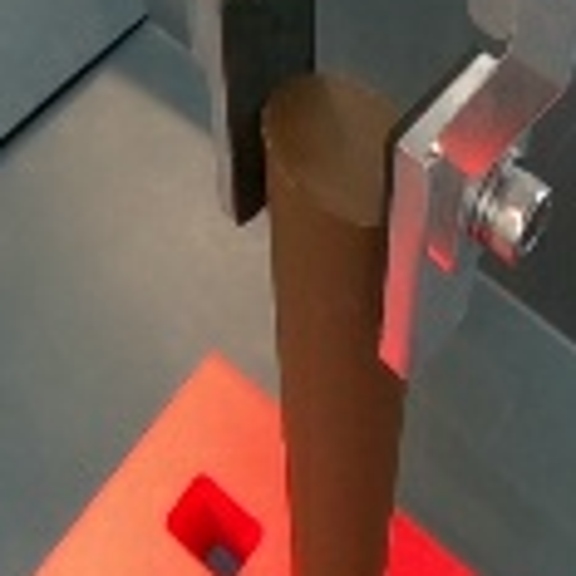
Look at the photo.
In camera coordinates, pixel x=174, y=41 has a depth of 20.9 in.
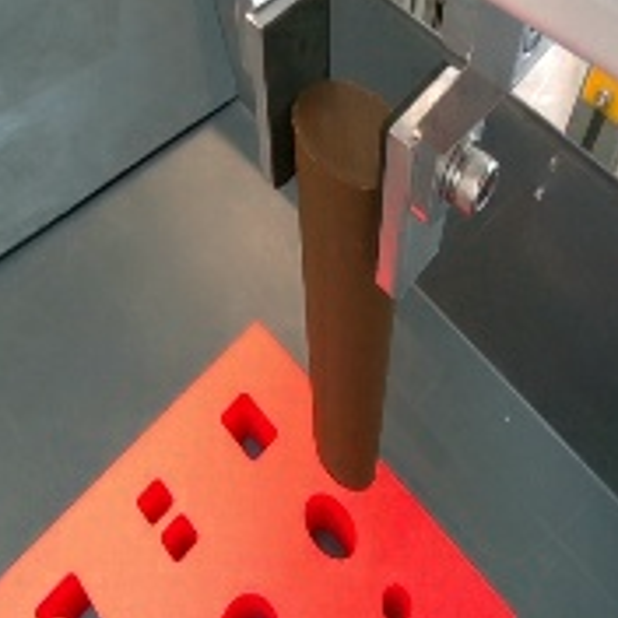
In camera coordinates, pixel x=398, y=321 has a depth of 18.7 in.
